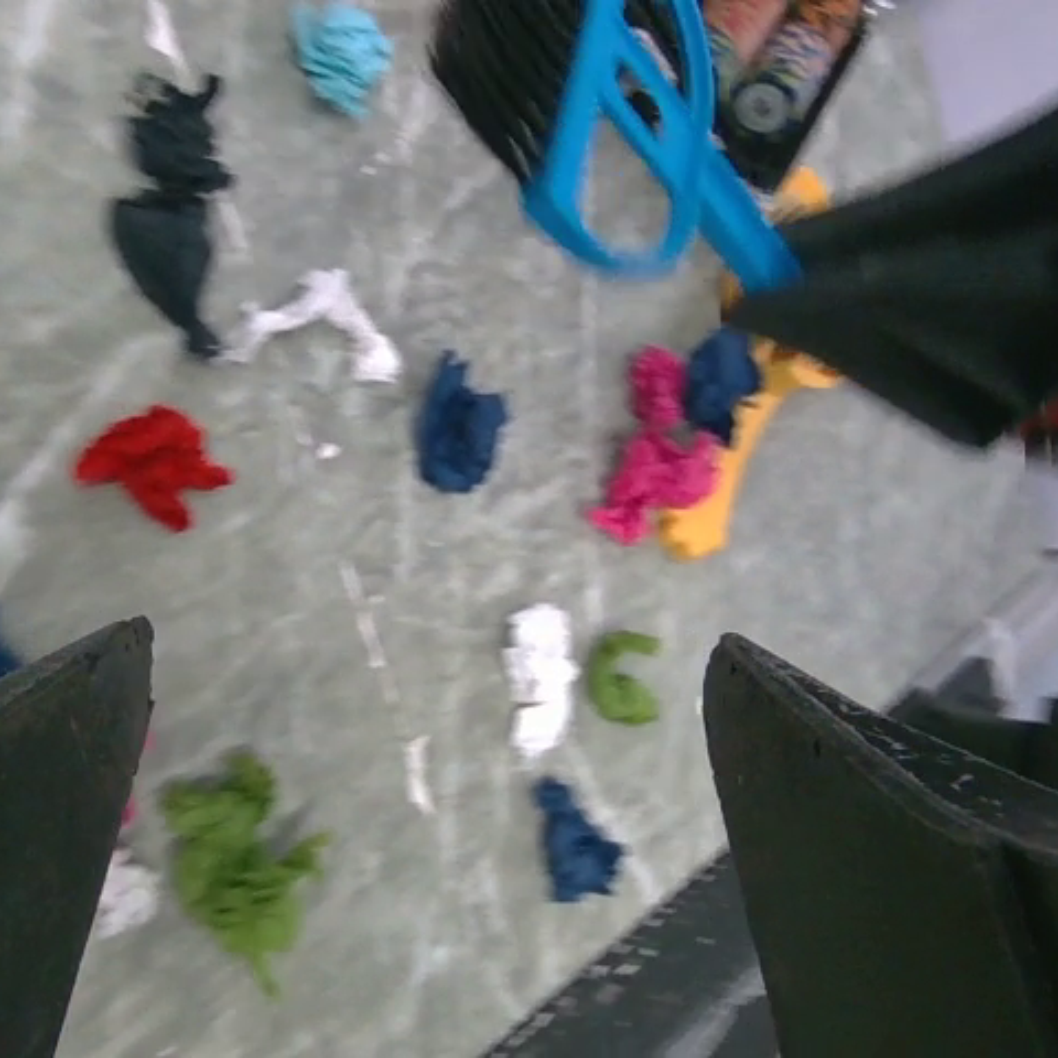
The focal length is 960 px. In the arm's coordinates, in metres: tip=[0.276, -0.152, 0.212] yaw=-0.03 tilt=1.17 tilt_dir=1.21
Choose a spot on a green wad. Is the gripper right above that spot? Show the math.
Green wad: at (232, 849)
Going straight down, the gripper lands at: (64, 667)
Error right in the picture ≈ 0.059 m
Error up in the picture ≈ -0.060 m
Picture right, in the arm's axes = (cos(yaw), sin(yaw)) = (cos(-0.03), sin(-0.03)) = (1.000, -0.030)
Picture up, in the arm's axes = (-sin(yaw), cos(yaw)) = (0.030, 1.000)
Move = error right × picture right + error up × picture up = 0.059 × (1.000, -0.030) + (-0.060) × (0.030, 1.000) = (0.057, -0.062) m
New position = tip + move = (0.276, -0.152) + (0.057, -0.062) = (0.333, -0.214) m
Length of the move = √(0.057² + (-0.062)²) = 0.084 m
Lined up (within 0.02 m)? 0.084 ≥ 0.02, so no
